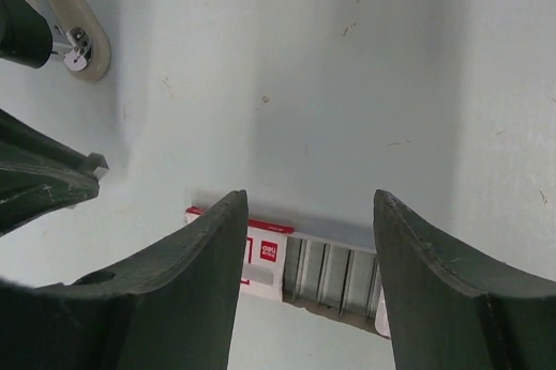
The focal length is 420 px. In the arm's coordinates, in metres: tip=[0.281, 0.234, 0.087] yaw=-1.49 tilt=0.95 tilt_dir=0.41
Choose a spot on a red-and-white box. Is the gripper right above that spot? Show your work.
Red-and-white box: at (266, 244)
Spot straight below the gripper: (363, 186)
Offset right in the image ≈ -0.052 m
Offset up in the image ≈ -0.032 m
Image right, in the arm's axes = (cos(yaw), sin(yaw)) = (cos(-1.49), sin(-1.49)) = (0.081, -0.997)
Image up, in the arm's axes = (-sin(yaw), cos(yaw)) = (0.997, 0.081)
Move = offset right * image right + offset up * image up = -0.052 * (0.081, -0.997) + (-0.032) * (0.997, 0.081) = (-0.036, 0.049) m
New position = tip + move = (0.281, 0.234) + (-0.036, 0.049) = (0.245, 0.283) m
Distance to move = sqrt((-0.036)^2 + 0.049^2) = 0.061 m
Lined up (within 0.02 m)? 0.061 >= 0.02, so no
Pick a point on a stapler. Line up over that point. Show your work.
Stapler: at (34, 19)
Spot straight below the gripper: (363, 186)
Offset right in the image ≈ -0.175 m
Offset up in the image ≈ 0.092 m
Image right, in the arm's axes = (cos(yaw), sin(yaw)) = (cos(-1.49), sin(-1.49)) = (0.081, -0.997)
Image up, in the arm's axes = (-sin(yaw), cos(yaw)) = (0.997, 0.081)
Move = offset right * image right + offset up * image up = -0.175 * (0.081, -0.997) + 0.092 * (0.997, 0.081) = (0.078, 0.182) m
New position = tip + move = (0.281, 0.234) + (0.078, 0.182) = (0.359, 0.416) m
Distance to move = sqrt(0.078^2 + 0.182^2) = 0.198 m
Lined up already (within 0.02 m)? 0.198 >= 0.02, so no
